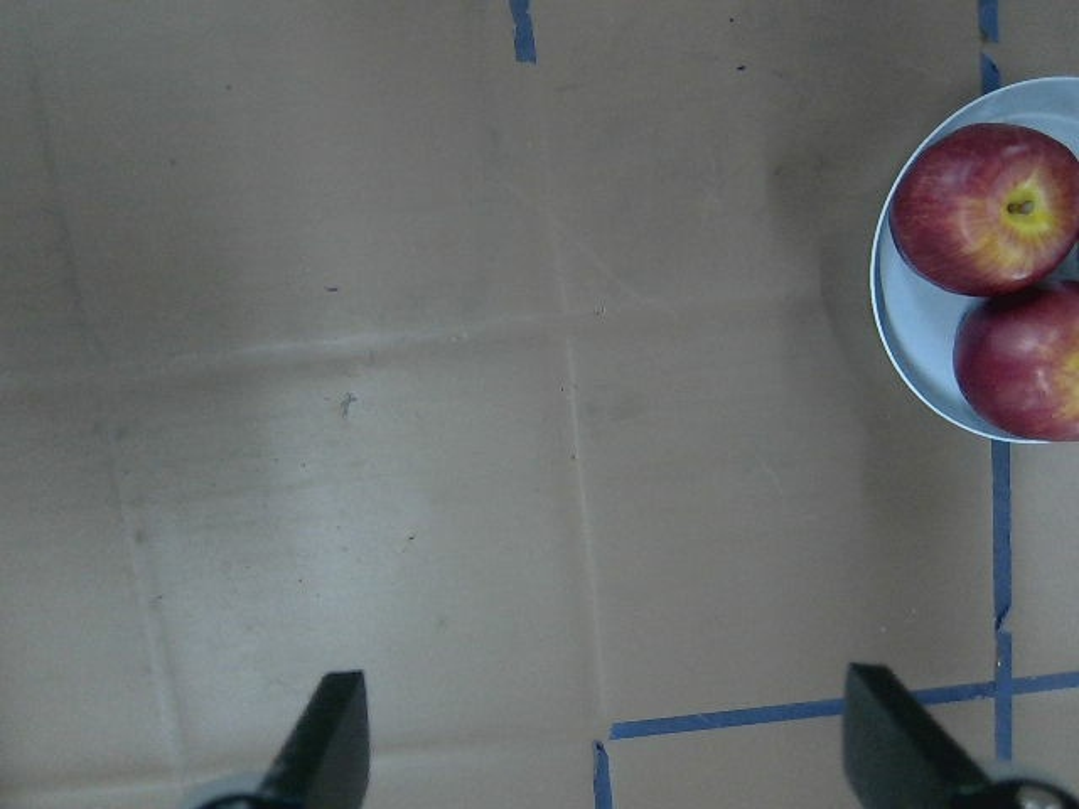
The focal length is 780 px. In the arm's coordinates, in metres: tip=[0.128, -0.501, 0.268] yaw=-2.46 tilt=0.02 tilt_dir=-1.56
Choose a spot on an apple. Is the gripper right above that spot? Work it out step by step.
Apple: at (983, 218)
Going straight down, the gripper lands at: (562, 468)
Offset right in the picture ≈ 0.184 m
Offset up in the picture ≈ 0.120 m
Picture right, in the arm's axes = (cos(yaw), sin(yaw)) = (cos(-2.46), sin(-2.46)) = (-0.777, -0.630)
Picture up, in the arm's axes = (-sin(yaw), cos(yaw)) = (0.630, -0.777)
Move = offset right * picture right + offset up * picture up = 0.184 * (-0.777, -0.630) + 0.120 * (0.630, -0.777) = (-0.067, -0.209) m
New position = tip + move = (0.128, -0.501) + (-0.067, -0.209) = (0.061, -0.710) m
Distance to move = sqrt((-0.067)^2 + (-0.209)^2) = 0.219 m
Lined up (within 0.02 m)? 0.219 >= 0.02, so no
